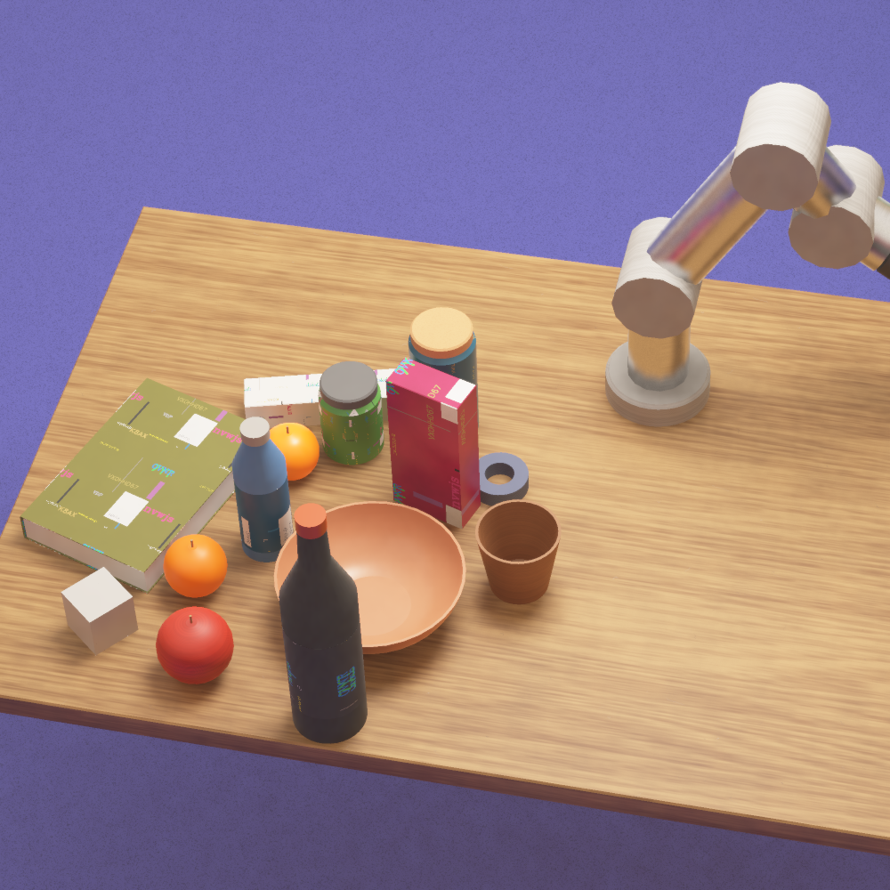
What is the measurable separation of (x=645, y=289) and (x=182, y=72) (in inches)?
67.00

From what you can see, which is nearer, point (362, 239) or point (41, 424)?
point (362, 239)

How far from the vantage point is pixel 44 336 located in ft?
13.636

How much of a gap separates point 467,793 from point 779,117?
107.9 cm

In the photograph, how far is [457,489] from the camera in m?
3.030

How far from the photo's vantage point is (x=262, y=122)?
14.650 ft

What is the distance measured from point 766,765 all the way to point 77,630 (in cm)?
72.1

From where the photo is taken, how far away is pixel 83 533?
9.980 ft

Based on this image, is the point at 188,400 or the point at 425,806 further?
the point at 425,806

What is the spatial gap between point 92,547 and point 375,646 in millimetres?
341

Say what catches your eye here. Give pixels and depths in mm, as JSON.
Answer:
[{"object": "book", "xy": [139, 485], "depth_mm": 3086}, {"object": "box", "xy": [433, 442], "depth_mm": 2998}]

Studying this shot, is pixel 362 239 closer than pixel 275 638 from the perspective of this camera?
No

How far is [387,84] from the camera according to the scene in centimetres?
451.8

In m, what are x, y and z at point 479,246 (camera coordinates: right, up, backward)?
(0.051, 0.292, -4.256)

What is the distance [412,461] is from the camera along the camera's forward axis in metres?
3.040

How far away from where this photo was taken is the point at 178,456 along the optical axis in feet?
10.217

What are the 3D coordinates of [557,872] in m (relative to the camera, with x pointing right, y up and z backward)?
(0.136, -0.518, -3.493)

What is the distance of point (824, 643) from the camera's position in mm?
2952
